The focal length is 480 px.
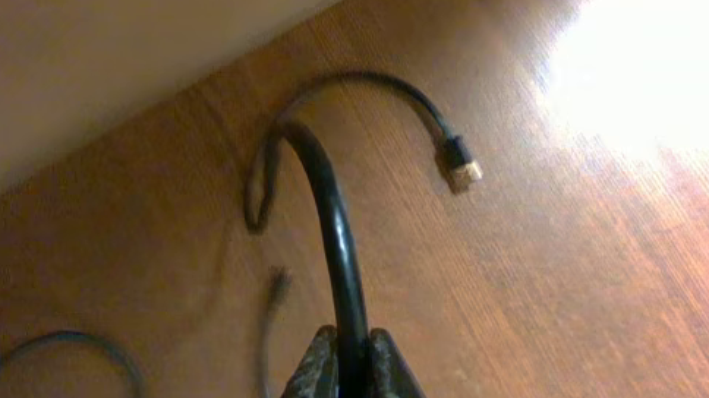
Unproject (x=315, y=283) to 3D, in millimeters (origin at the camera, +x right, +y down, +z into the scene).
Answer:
(-27, 58, 333)

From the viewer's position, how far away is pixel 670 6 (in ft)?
1.036

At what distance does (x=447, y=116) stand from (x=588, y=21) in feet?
0.388

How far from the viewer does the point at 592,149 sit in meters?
0.314

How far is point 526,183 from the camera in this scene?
12.53 inches

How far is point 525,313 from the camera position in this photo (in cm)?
31.0

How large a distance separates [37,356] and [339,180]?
0.263m

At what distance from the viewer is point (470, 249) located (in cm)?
32.0

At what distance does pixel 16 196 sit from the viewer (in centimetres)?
37.9

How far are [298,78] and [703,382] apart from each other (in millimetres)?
331

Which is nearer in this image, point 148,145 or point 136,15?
point 136,15

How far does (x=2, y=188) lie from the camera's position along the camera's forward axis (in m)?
0.376

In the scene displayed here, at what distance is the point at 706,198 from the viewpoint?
0.300m

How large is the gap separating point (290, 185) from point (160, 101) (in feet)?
0.416

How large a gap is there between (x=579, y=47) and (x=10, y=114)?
1.258 ft

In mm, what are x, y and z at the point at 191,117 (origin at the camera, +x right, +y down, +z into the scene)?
(-125, -63, 362)

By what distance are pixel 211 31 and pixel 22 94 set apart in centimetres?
12.4

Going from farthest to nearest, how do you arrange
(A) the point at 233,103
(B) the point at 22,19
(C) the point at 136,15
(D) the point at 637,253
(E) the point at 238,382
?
(A) the point at 233,103 > (E) the point at 238,382 > (D) the point at 637,253 > (C) the point at 136,15 > (B) the point at 22,19

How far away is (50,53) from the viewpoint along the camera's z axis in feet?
0.904

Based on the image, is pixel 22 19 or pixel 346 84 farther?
pixel 346 84

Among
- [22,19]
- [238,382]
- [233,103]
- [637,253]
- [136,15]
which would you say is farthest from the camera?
[233,103]

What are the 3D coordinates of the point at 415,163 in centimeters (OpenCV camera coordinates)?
(4.3, -2.5, 33.2)
